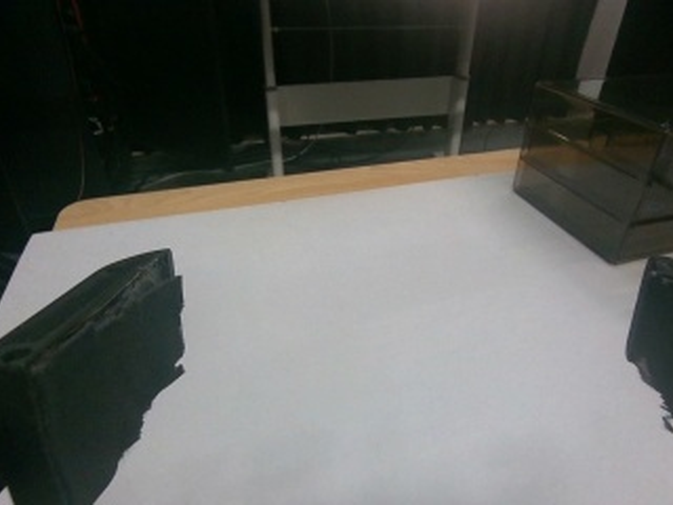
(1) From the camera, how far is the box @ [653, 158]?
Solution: Around 285 millimeters.
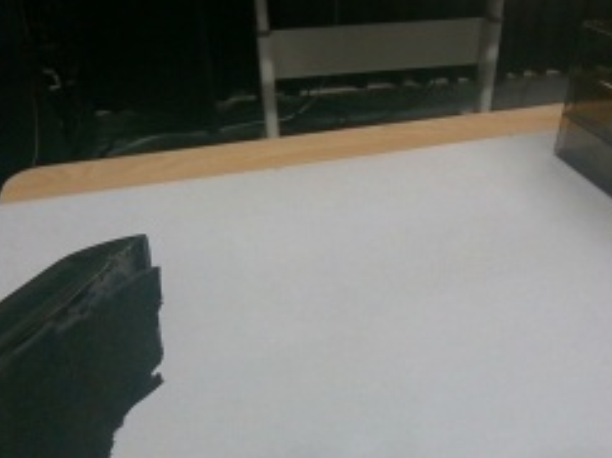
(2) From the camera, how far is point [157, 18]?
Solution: Around 1625 millimeters.
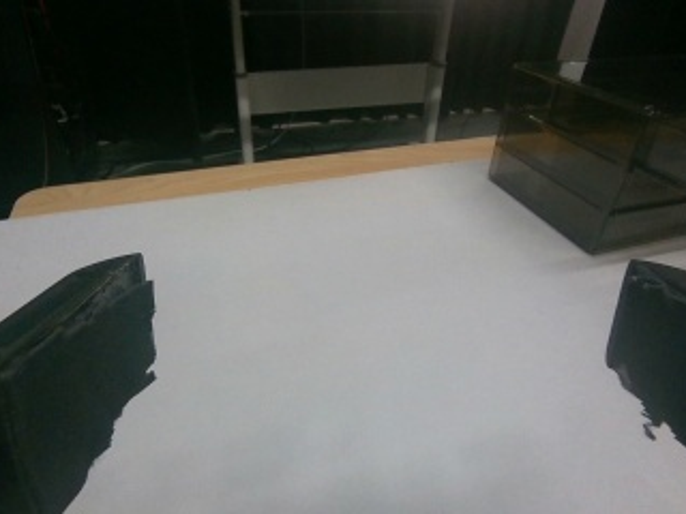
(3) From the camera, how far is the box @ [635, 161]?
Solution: Around 295 millimeters.
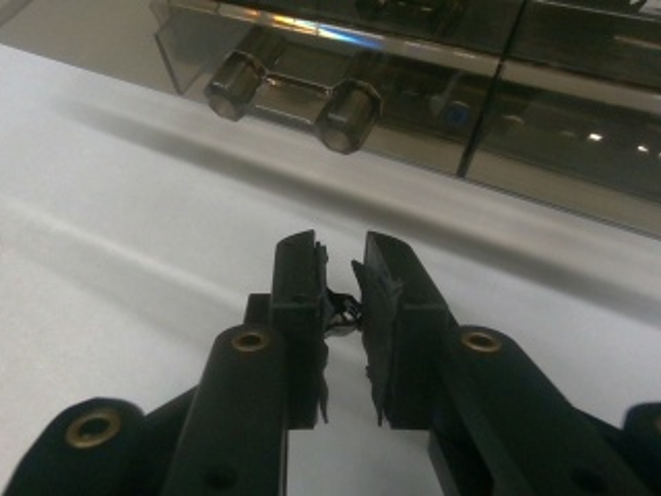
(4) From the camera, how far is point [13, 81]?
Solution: Around 217 millimeters.
